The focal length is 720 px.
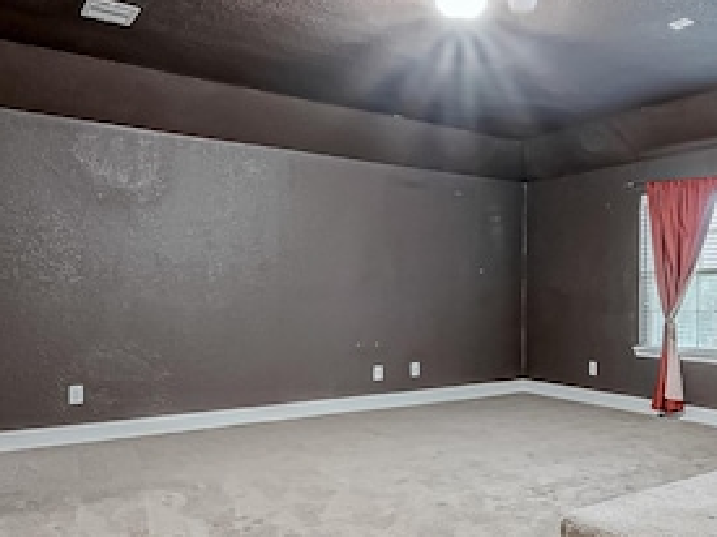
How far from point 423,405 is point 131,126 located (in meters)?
3.43

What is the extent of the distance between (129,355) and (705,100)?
4.71 meters

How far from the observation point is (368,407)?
6.62 m

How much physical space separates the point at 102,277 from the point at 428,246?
292 cm

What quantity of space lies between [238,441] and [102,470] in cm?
98

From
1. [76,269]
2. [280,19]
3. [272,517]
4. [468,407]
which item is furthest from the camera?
[468,407]

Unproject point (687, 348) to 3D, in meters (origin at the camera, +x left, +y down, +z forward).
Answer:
(-2.81, 0.68, 5.77)

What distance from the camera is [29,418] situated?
5357mm

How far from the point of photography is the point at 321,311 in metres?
6.48

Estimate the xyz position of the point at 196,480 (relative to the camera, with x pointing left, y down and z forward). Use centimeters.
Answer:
(86, 119, 425)

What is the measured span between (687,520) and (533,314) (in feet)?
16.1

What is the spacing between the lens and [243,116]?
5784 millimetres

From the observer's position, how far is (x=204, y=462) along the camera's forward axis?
469 centimetres

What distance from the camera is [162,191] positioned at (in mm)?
5833

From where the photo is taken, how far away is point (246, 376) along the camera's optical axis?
6133 mm

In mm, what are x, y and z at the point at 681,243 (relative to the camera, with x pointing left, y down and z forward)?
(-2743, -207, 5716)

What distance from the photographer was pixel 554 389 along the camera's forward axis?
7.14m

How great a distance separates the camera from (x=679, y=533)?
8.18 ft

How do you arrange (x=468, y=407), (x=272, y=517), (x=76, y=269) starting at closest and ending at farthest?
1. (x=272, y=517)
2. (x=76, y=269)
3. (x=468, y=407)

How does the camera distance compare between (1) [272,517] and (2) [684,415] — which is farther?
(2) [684,415]

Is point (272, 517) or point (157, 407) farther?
point (157, 407)

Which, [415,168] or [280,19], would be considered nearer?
[280,19]

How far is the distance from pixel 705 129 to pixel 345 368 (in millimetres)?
3689
